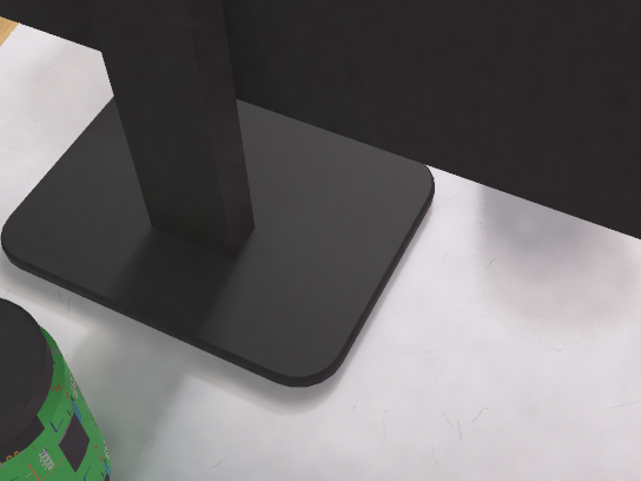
(1) Hey, which is nearer the camera, the spot at pixel <123, 236> or the monitor at pixel <412, 74>?
Solution: monitor at pixel <412, 74>
(2) Where along the depth axis is the spot at pixel <425, 178>, counting from the camera (meters)? Roughly is fine.
Solution: 0.57
(3) What distance is the spot at pixel <46, 374> from the camera at (meters)? Roughly is fine.
Solution: 0.38
(4) What is the distance between the monitor at pixel <412, 74> and the spot at pixel <216, 57>, measured point to point (meters)? Roughly is fine.
Solution: 0.09
